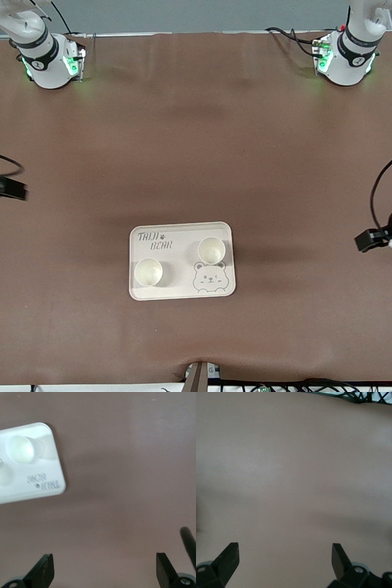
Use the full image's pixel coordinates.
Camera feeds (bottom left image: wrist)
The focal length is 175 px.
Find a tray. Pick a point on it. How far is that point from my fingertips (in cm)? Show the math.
Where the fingertips would meet: pixel (104, 555), depth ≈ 16.4 cm
Tray: pixel (47, 485), depth ≈ 56.6 cm
Forward = object depth − fingertip depth = 56.6 − 16.4 = 40.2 cm
Right of the fingertips ≈ -21.2 cm
Down from the fingertips ≈ -8.3 cm
Distance = √(forward² + right² + down²) = √(40.2² + (-21.2)² + (-8.3)²) = 46.2 cm
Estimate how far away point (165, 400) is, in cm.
47.5
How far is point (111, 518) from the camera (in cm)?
58.5
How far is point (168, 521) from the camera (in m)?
0.574
